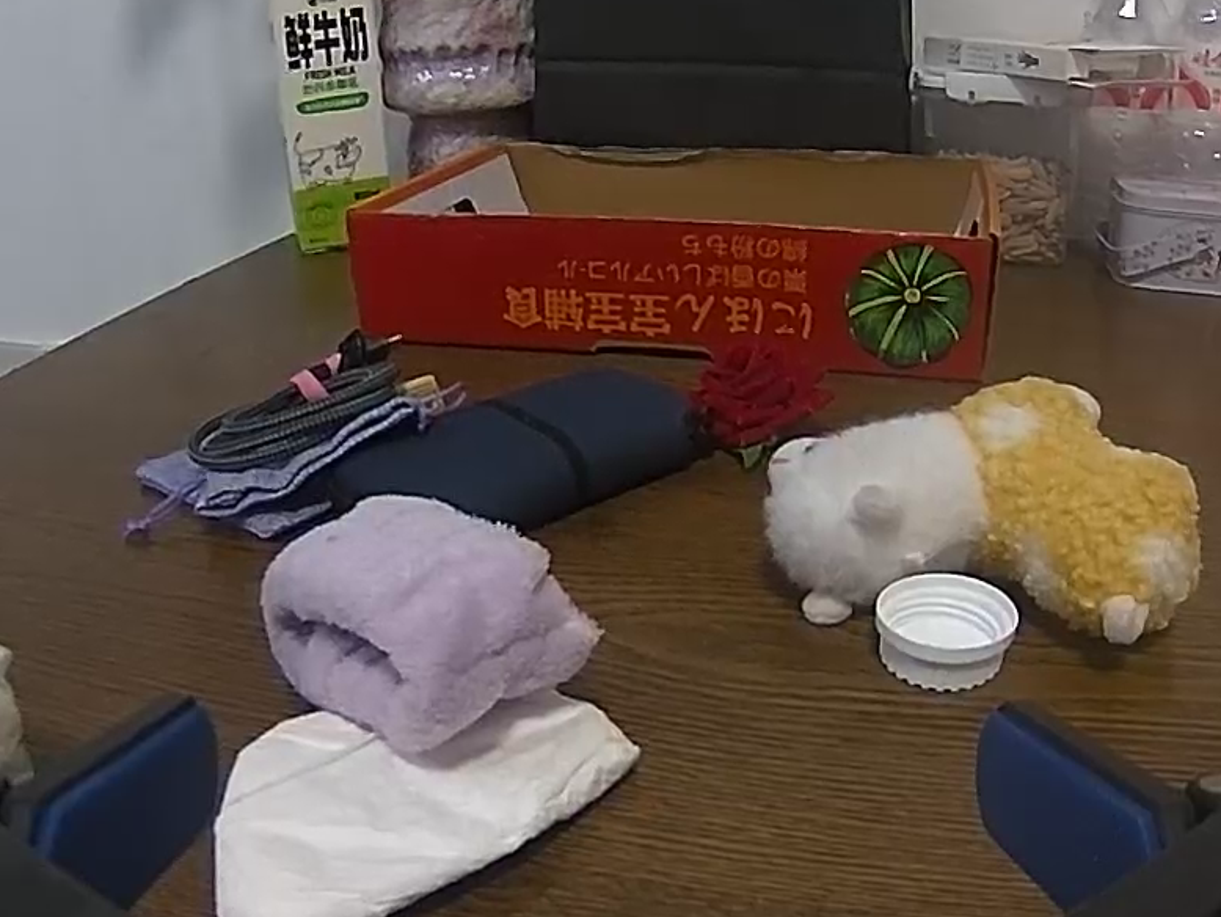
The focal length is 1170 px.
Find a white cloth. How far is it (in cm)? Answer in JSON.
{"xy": [331, 836], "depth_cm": 24.8}
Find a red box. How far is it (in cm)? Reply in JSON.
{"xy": [863, 261], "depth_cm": 52.3}
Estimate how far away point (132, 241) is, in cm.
108.3
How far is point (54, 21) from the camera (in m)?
1.02
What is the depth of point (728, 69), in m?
0.74
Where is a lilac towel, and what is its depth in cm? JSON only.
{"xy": [410, 616], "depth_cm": 26.2}
